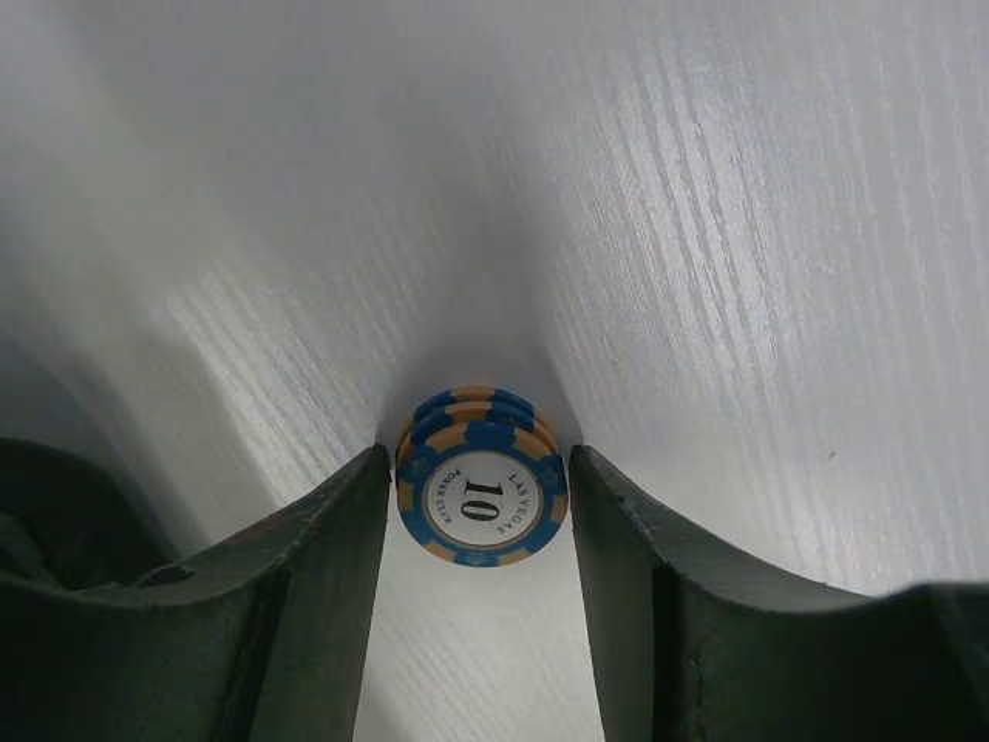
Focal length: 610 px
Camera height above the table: 13 centimetres
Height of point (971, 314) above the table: 0 centimetres
